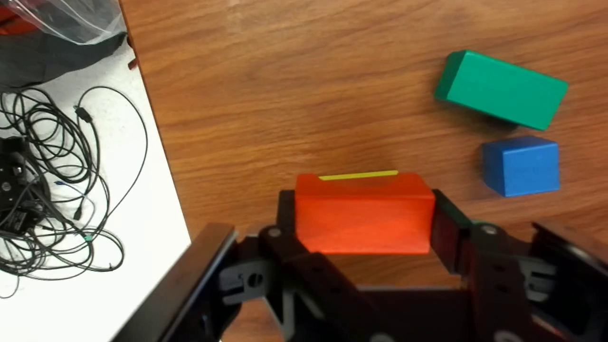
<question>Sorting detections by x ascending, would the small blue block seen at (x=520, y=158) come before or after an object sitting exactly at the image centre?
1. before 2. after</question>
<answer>2. after</answer>
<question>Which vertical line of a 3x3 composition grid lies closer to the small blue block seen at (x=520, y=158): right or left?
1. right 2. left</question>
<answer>1. right</answer>
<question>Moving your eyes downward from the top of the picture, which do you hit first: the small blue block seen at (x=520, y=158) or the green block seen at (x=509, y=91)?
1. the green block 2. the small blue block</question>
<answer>1. the green block</answer>
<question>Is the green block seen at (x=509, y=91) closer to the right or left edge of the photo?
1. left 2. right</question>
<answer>2. right</answer>
